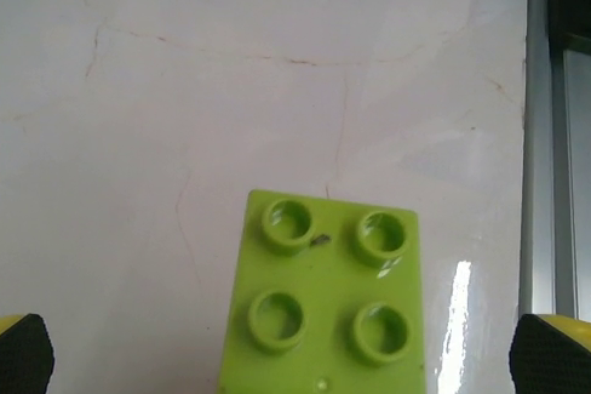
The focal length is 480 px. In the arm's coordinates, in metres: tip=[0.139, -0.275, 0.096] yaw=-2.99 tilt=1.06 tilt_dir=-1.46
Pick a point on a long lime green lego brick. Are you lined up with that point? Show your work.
Long lime green lego brick: pixel (324, 338)
Spot straight below the gripper: (281, 339)
Gap right in the picture ≈ 0.005 m
Gap up in the picture ≈ -0.006 m
Picture right, in the arm's axes = (cos(yaw), sin(yaw)) = (cos(-2.99), sin(-2.99)) = (-0.989, -0.151)
Picture up, in the arm's axes = (-sin(yaw), cos(yaw)) = (0.151, -0.989)
Move = gap right × picture right + gap up × picture up = 0.005 × (-0.989, -0.151) + (-0.006) × (0.151, -0.989) = (-0.006, 0.005) m
Goal = tip + move = (0.139, -0.275) + (-0.006, 0.005) = (0.133, -0.270) m
Distance to move = √((-0.006)² + 0.005²) = 0.008 m
Lined up (within 0.02 m)? 0.008 < 0.02, so yes
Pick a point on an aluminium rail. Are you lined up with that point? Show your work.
Aluminium rail: pixel (587, 175)
Spot straight below the gripper: (281, 339)
Gap right in the picture ≈ 0.157 m
Gap up in the picture ≈ 0.100 m
Picture right, in the arm's axes = (cos(yaw), sin(yaw)) = (cos(-2.99), sin(-2.99)) = (-0.989, -0.151)
Picture up, in the arm's axes = (-sin(yaw), cos(yaw)) = (0.151, -0.989)
Move = gap right × picture right + gap up × picture up = 0.157 × (-0.989, -0.151) + 0.100 × (0.151, -0.989) = (-0.140, -0.123) m
Goal = tip + move = (0.139, -0.275) + (-0.140, -0.123) = (-0.001, -0.398) m
Distance to move = √((-0.140)² + (-0.123)²) = 0.186 m
Lined up (within 0.02 m)? 0.186 ≥ 0.02, so no
